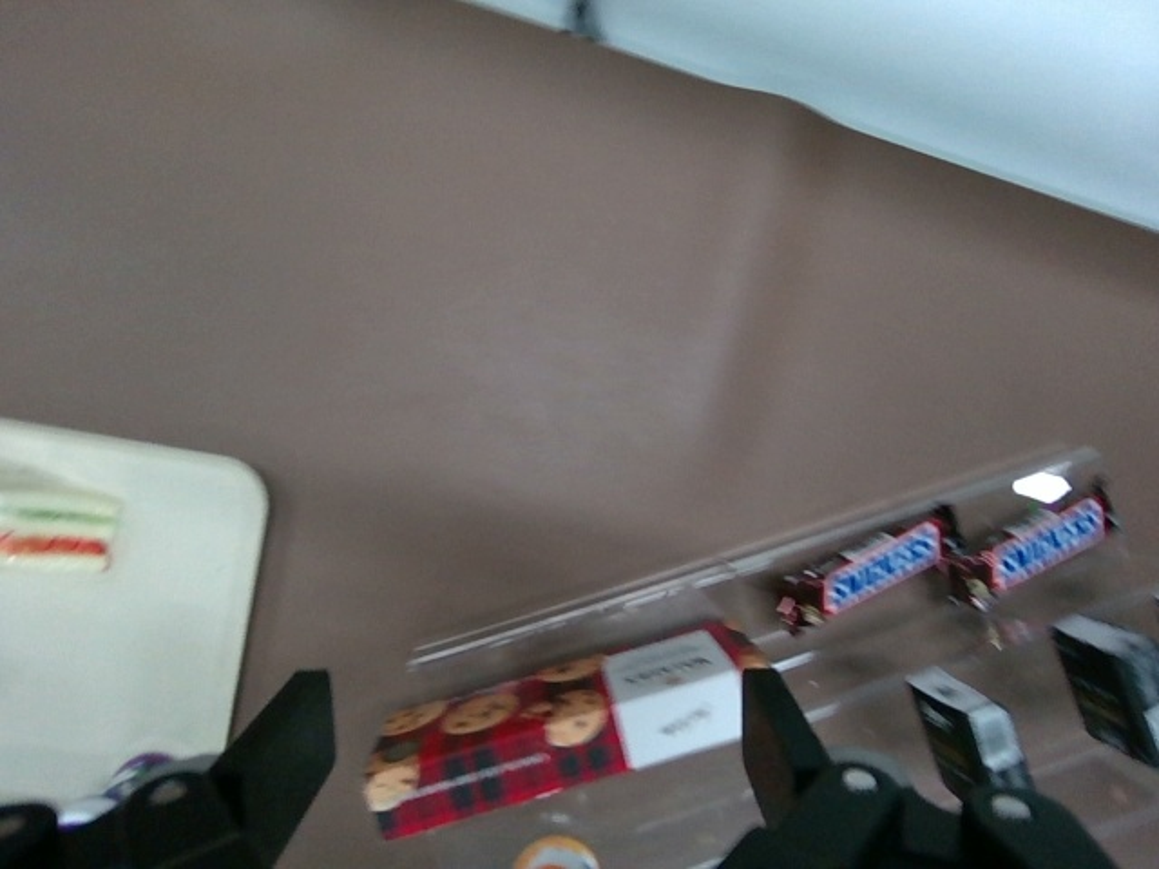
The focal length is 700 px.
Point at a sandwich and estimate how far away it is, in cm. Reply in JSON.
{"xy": [57, 524], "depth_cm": 47.1}
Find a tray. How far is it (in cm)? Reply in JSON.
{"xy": [174, 616], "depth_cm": 47.6}
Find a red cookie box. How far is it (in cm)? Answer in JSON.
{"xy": [560, 741], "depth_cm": 39.0}
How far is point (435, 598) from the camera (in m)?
0.493
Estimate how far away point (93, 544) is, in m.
0.472
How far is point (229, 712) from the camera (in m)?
0.476
